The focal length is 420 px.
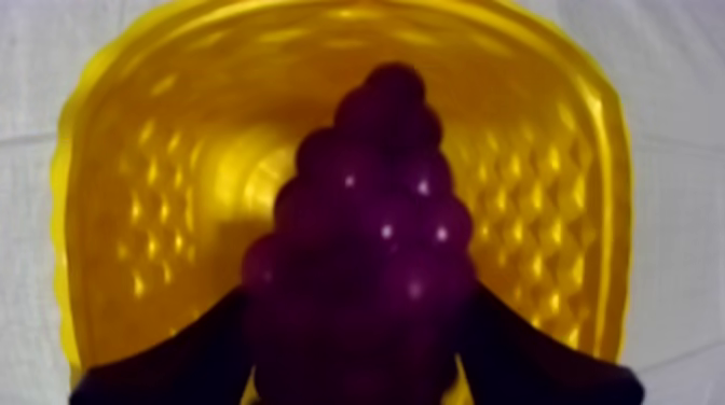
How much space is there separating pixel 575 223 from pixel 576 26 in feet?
0.502

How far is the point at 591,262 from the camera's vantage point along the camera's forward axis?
14.6 centimetres

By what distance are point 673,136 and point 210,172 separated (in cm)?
30.0

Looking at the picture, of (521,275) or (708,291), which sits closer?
(521,275)

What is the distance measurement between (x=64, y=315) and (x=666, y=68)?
42.9 centimetres

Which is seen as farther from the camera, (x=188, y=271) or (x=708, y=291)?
(x=708, y=291)

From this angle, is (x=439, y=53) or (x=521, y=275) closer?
(x=439, y=53)

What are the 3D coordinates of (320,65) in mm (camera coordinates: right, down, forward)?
(-20, -52, 151)

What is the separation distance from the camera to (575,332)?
0.150 meters

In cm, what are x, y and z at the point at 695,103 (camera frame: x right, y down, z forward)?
(25.0, -7.8, 25.0)

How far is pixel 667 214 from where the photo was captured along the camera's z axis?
0.804 feet

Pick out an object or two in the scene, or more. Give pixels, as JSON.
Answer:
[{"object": "yellow basket", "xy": [151, 172]}]

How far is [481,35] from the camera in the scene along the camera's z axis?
5.30 inches

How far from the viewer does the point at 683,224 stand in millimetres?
248

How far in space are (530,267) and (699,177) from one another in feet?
0.668

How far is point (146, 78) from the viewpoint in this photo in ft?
0.361

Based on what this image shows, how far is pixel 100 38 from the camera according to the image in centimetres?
18.5

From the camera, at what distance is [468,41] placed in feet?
0.456
